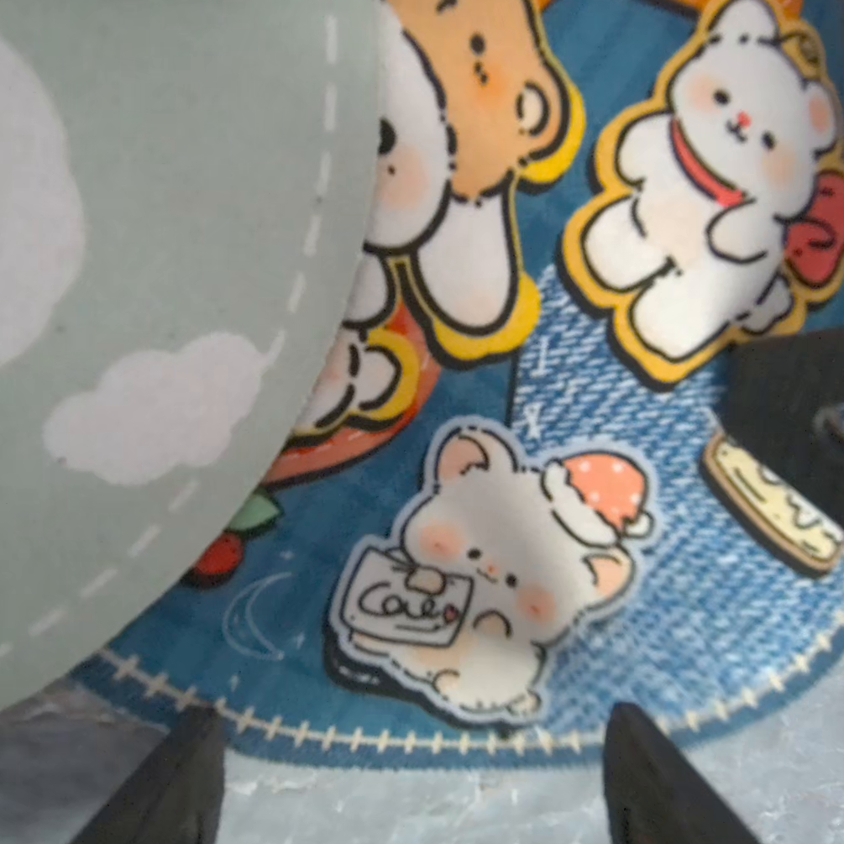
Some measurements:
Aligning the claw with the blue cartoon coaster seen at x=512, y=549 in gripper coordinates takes 2.2 cm to the right and 2.1 cm up.
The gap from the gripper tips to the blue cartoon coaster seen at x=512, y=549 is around 3.6 cm.
